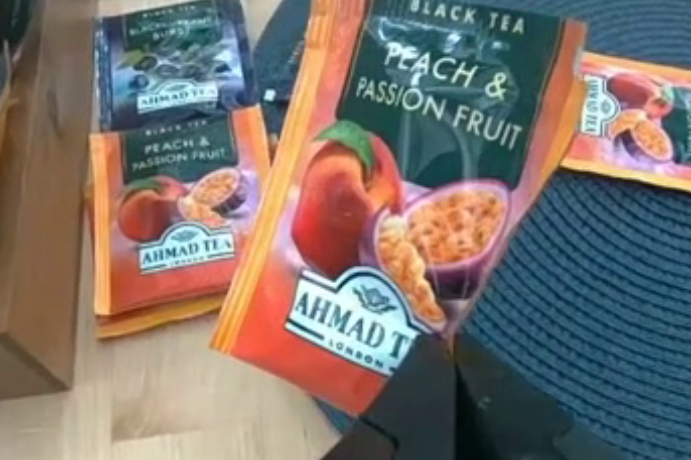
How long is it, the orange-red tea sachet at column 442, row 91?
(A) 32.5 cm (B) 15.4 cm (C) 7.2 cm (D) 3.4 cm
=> (C)
